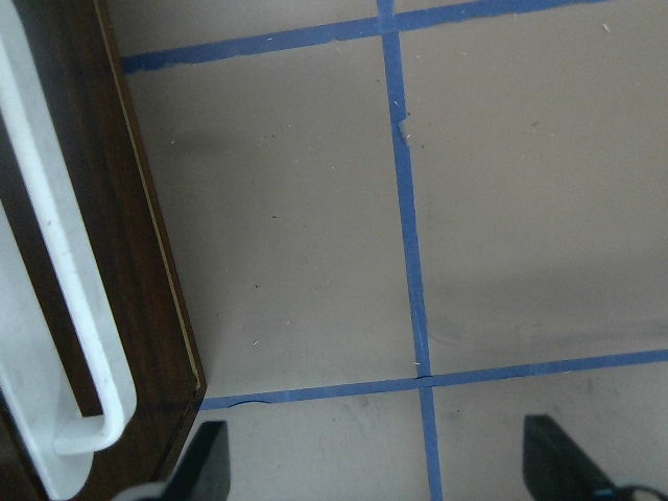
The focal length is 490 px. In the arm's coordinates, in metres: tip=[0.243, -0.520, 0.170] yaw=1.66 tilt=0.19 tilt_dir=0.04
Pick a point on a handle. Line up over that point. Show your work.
Handle: pixel (26, 115)
Going straight down, the gripper lands at: (357, 262)
Error right in the image ≈ -0.097 m
Error up in the image ≈ 0.102 m
Image right, in the arm's axes = (cos(yaw), sin(yaw)) = (cos(1.66), sin(1.66)) = (-0.089, 0.996)
Image up, in the arm's axes = (-sin(yaw), cos(yaw)) = (-0.996, -0.089)
Move = error right * image right + error up * image up = -0.097 * (-0.089, 0.996) + 0.102 * (-0.996, -0.089) = (-0.093, -0.106) m
Target = tip + move = (0.243, -0.520) + (-0.093, -0.106) = (0.150, -0.626) m
Distance to move = sqrt((-0.093)^2 + (-0.106)^2) = 0.141 m
Lined up before the move (within 0.02 m)? 0.141 >= 0.02, so no
